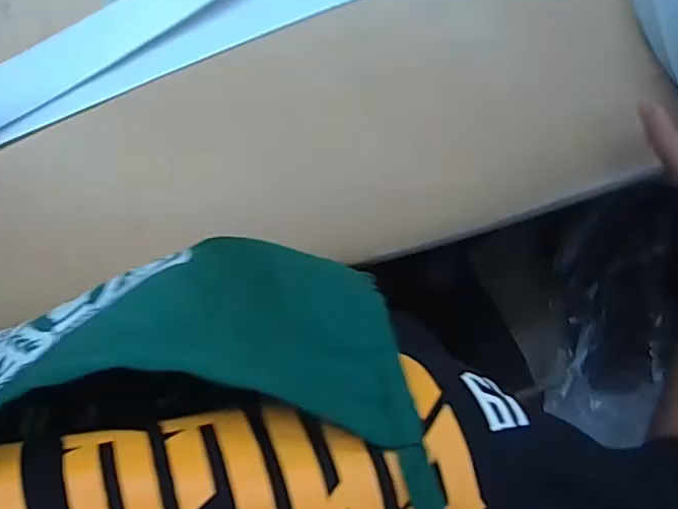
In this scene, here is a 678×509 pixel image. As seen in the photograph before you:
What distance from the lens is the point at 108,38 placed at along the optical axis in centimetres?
29.9

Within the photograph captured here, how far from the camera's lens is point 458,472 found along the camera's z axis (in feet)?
0.650

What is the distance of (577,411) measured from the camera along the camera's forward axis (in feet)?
2.089

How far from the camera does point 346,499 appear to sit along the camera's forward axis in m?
0.190

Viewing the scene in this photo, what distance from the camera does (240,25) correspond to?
320mm

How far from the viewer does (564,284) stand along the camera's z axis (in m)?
0.641

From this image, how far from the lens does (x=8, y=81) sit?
0.922 feet
